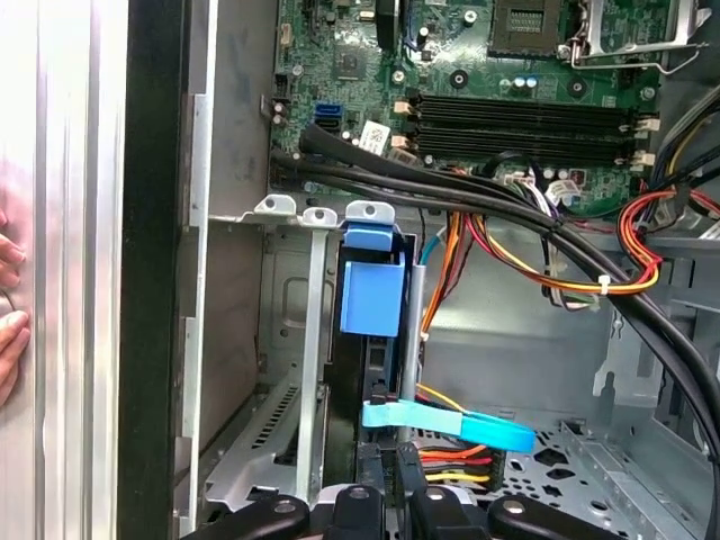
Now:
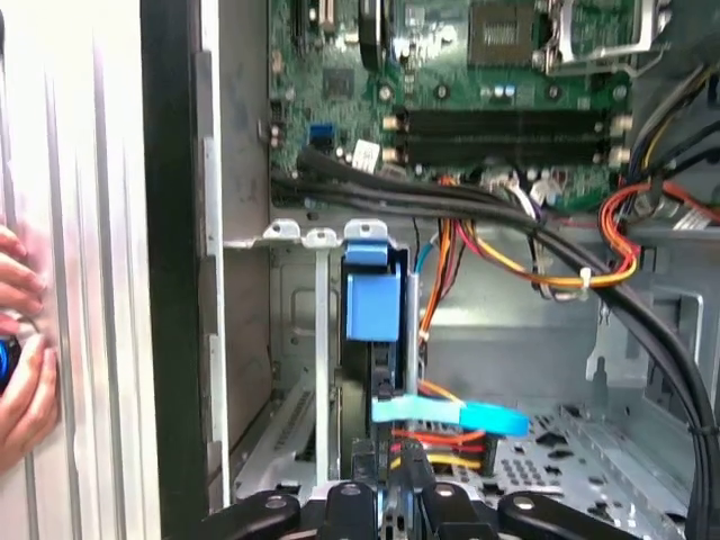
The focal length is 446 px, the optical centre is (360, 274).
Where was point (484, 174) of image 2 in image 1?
[498, 170]
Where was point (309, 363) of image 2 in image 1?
[298, 358]
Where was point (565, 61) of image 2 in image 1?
[592, 54]
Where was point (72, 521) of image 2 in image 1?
[35, 509]
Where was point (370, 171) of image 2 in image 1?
[377, 154]
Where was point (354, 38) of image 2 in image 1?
[370, 15]
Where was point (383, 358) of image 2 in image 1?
[378, 357]
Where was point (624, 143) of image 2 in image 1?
[649, 146]
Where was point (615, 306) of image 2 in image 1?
[632, 317]
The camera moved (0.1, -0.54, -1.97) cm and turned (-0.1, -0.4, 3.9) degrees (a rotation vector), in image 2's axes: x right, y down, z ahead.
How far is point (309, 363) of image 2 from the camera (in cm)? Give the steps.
In image 1: (298, 358)
Lens distortion: small
With the camera's turn undone = (298, 358) rotated by (0.1, 0.4, -3.9) degrees = (307, 361)
Disparity in x = 307 - 309 = -2 px, too small to triangulate
Depth by eye ≈ 34.6 cm
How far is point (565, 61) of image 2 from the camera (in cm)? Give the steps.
In image 1: (592, 54)
Lens distortion: small
With the camera's turn undone = (592, 54) rotated by (0.1, 0.4, -3.9) degrees = (581, 37)
Disparity in y = 37 - 61 = -24 px
Pixels from centre = 37 - 274 = -237 px
Depth = (focal length * move down - pixels from centre * move ahead) / disparity = (446 * (-0.54) - (-237) * (-1.97)) / (-24) = (-240.84 - 466.89) / (-24) = -707.73 / (-24) = 29.5 cm
